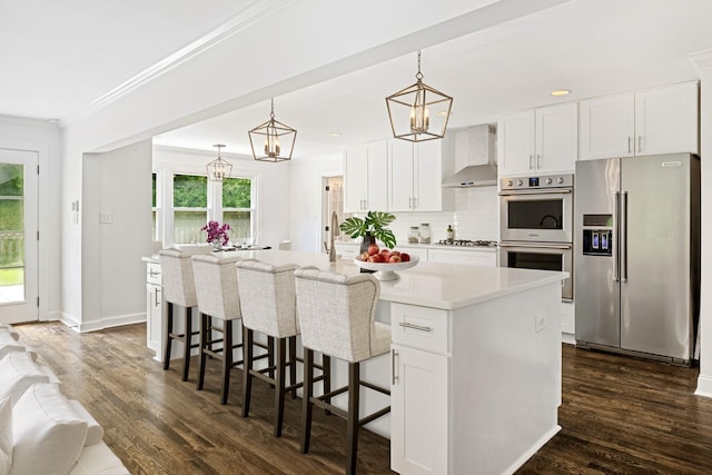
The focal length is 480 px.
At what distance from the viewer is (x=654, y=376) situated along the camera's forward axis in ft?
12.6

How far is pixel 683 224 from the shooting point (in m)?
4.01

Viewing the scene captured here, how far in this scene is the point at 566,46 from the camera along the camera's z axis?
3221 millimetres

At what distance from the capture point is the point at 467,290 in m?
2.29

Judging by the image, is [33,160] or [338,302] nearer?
[338,302]

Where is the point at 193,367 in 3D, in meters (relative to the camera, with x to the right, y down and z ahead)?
(-1.43, 1.14, 4.16)

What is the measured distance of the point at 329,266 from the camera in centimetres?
344

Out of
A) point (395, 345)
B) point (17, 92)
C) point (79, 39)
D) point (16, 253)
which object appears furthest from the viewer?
point (16, 253)

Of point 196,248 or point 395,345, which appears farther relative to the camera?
point 196,248

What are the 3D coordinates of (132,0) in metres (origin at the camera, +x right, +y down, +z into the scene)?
(-1.24, -1.32, 2.64)

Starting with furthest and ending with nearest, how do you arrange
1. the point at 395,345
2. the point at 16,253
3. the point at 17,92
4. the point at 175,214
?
1. the point at 175,214
2. the point at 16,253
3. the point at 17,92
4. the point at 395,345

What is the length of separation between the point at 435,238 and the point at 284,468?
4841 millimetres

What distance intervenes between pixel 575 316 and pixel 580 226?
890 millimetres

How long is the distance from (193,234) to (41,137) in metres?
2.90

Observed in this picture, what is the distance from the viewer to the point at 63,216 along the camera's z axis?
19.4 ft

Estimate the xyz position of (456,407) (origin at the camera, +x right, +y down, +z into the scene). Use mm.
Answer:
(437, 739, 2062)

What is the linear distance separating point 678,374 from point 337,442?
9.82 feet

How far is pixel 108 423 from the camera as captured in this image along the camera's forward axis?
296 centimetres

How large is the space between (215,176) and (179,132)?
0.89 metres

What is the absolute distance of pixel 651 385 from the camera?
365 centimetres

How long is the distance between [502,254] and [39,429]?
4.74 m

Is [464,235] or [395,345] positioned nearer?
[395,345]

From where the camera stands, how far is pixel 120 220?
5746 mm
